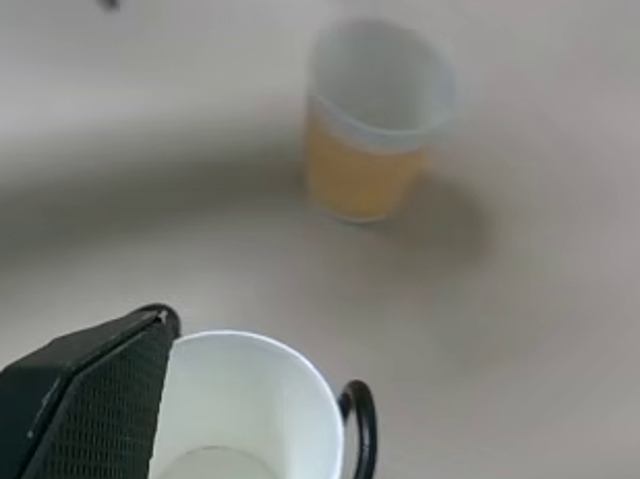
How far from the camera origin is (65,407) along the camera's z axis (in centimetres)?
7.2

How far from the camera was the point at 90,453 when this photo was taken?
77 mm

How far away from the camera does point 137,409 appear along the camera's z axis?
0.092 meters

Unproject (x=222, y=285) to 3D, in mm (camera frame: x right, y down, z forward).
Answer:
(-47, 23, 403)

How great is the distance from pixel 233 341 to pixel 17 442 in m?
0.197

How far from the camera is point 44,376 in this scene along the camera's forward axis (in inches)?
2.97

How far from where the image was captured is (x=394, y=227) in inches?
17.29

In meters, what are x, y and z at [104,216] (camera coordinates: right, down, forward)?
(-0.106, -0.011, 0.413)

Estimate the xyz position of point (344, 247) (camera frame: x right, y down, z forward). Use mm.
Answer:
(13, 5, 426)

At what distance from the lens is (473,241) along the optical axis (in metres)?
0.443

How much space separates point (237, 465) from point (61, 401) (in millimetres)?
293

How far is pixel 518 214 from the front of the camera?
1.507ft

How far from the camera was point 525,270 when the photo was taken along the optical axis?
439 mm

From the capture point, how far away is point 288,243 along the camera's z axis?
0.422 m
